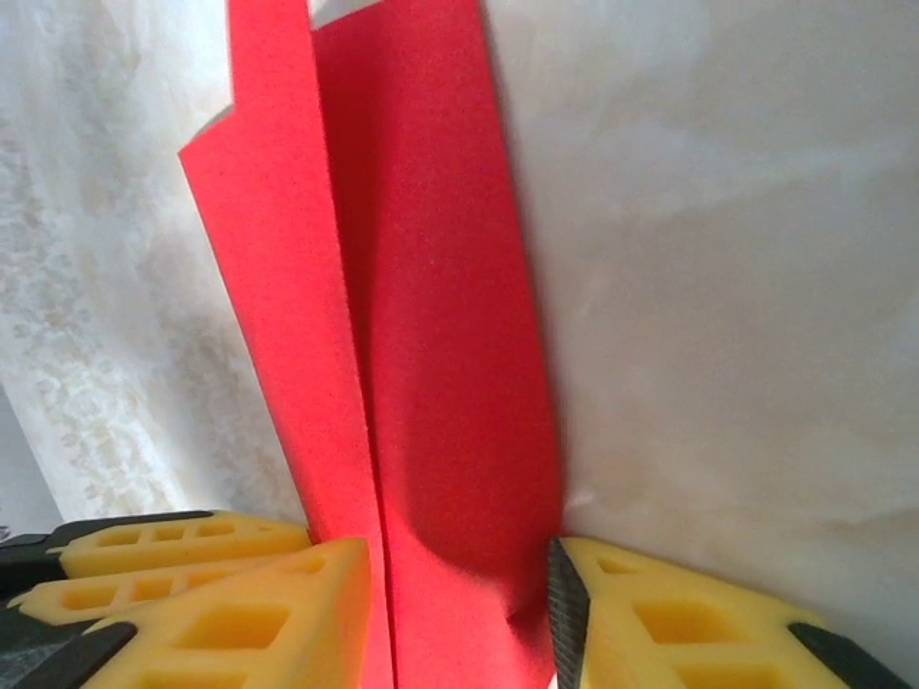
Pointing the fingers straight at the paper at pixel (417, 287) calls for a shift of 0.3 inches left and 1.7 inches up.
The approach depth from the fingertips to the paper at pixel (417, 287) is about 0.7 inches.
